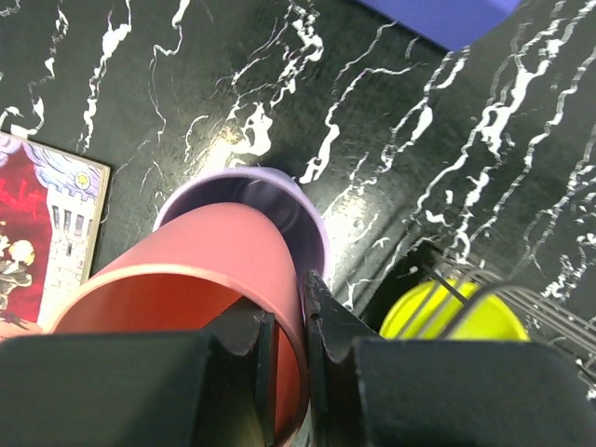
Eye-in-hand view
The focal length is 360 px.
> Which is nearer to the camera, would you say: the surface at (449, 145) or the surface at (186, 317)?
surface at (186, 317)
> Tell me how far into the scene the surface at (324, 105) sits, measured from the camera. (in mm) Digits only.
279
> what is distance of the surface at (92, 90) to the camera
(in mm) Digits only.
276
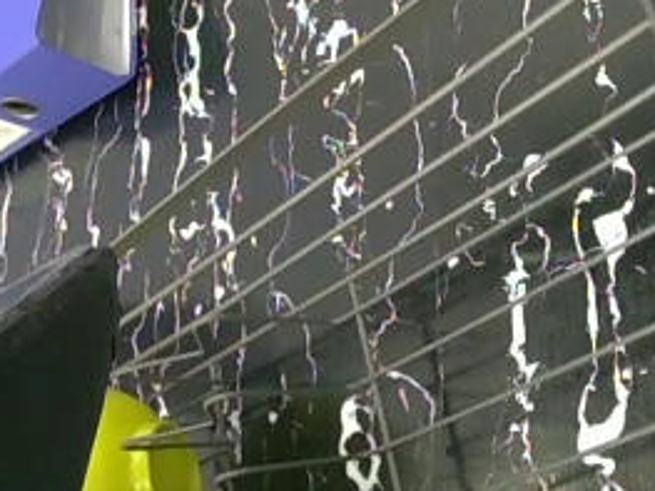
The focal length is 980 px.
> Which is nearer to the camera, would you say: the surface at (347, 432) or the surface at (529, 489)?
surface at (529, 489)
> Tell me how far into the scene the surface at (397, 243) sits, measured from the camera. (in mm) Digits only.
450
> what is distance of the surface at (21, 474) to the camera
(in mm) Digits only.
120
